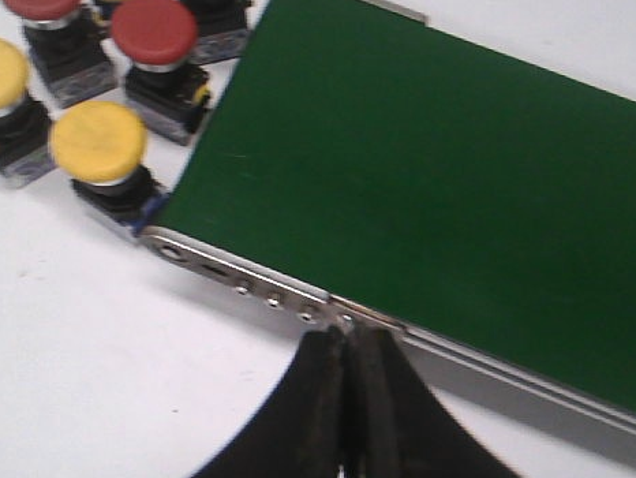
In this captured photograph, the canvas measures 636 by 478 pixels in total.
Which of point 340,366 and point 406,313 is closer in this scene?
point 340,366

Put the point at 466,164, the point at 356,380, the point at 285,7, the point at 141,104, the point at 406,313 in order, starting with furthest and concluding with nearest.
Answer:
1. the point at 141,104
2. the point at 285,7
3. the point at 466,164
4. the point at 406,313
5. the point at 356,380

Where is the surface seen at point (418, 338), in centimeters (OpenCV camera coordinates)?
(4.1, 4.0, 27.3)

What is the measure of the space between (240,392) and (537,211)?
0.527ft

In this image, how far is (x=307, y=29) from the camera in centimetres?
32.0

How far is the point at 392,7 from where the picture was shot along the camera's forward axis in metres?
0.329

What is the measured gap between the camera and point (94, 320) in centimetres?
32.8

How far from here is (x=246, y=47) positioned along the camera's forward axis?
1.033ft

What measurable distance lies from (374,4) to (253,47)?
0.066m

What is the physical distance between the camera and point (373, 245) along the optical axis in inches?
11.03

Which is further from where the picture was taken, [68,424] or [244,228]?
[68,424]

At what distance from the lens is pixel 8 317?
326 millimetres

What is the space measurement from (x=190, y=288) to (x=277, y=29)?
0.134 m

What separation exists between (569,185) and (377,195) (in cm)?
9.0

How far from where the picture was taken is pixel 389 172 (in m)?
0.295

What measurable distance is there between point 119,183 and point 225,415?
0.383ft

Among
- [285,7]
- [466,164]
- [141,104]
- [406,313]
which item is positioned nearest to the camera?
[406,313]

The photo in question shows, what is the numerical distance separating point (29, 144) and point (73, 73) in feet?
0.156

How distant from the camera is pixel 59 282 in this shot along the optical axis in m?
0.334

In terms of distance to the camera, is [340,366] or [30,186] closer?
[340,366]

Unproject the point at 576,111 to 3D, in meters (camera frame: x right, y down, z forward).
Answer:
(0.124, -0.061, 0.317)

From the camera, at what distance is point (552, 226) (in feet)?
0.958

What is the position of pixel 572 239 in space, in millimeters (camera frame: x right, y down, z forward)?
(112, 0, 290)
